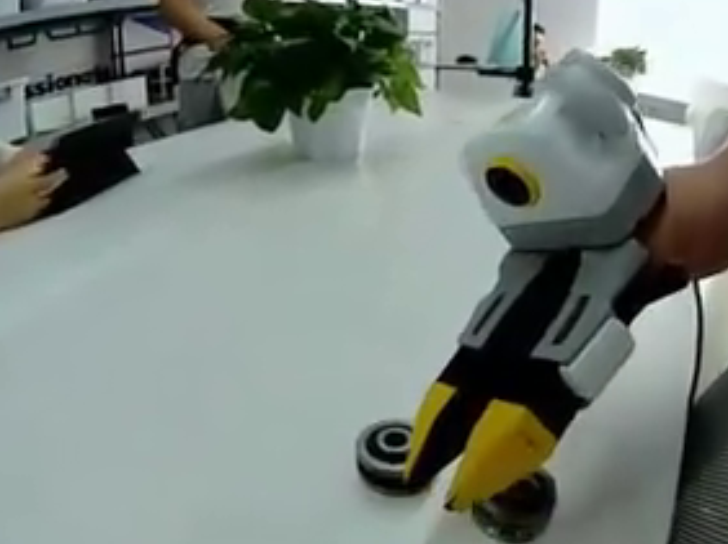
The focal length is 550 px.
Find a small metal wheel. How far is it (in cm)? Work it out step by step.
Position in the image: (515, 519)
Opposite edges: (485, 533), (555, 494)
Size in the image = √((555 - 485)² + (533 - 494)²) = 80 px
Real size ≈ 3.9 cm
Distance = focal length × real size / size in the image = 550 × 3.9 / 80 = 26.8 cm
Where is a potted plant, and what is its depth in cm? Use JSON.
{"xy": [313, 63], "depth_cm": 76.3}
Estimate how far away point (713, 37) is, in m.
4.132
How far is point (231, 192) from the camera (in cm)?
74.8
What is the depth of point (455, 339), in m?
0.417
